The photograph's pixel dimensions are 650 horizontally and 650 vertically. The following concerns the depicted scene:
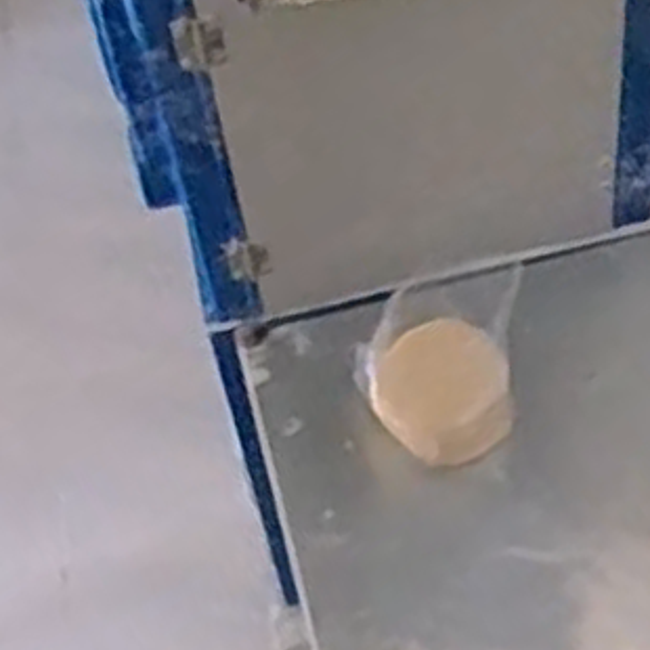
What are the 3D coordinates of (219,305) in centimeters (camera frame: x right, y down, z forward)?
(-8.1, -1.6, 104.3)

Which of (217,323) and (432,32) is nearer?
(432,32)

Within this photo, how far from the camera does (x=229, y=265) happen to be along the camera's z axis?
100.8 cm

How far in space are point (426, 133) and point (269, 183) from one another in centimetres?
11.9

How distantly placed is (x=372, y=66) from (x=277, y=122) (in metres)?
0.08

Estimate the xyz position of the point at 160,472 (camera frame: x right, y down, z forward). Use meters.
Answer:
(-0.219, 0.196, 1.827)

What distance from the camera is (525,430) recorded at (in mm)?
862

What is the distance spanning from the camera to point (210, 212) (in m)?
0.97

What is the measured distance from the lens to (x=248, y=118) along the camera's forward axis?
911 mm

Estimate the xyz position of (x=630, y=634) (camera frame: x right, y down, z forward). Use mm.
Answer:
(177, 178, 771)

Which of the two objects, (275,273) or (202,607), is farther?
(202,607)

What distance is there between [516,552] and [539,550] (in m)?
0.01

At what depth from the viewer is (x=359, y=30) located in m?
0.88

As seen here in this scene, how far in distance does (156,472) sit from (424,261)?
0.89 meters

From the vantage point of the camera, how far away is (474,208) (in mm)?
1004

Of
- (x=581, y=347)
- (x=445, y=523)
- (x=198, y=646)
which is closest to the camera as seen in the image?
(x=445, y=523)

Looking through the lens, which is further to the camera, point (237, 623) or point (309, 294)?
point (237, 623)

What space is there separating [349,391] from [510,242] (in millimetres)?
225

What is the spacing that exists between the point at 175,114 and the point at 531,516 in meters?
0.35

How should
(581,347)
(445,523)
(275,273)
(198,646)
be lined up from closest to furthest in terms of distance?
(445,523) < (581,347) < (275,273) < (198,646)

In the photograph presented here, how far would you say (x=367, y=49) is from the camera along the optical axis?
2.919 feet

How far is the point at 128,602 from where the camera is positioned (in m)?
1.69

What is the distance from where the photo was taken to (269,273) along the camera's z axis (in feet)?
3.34
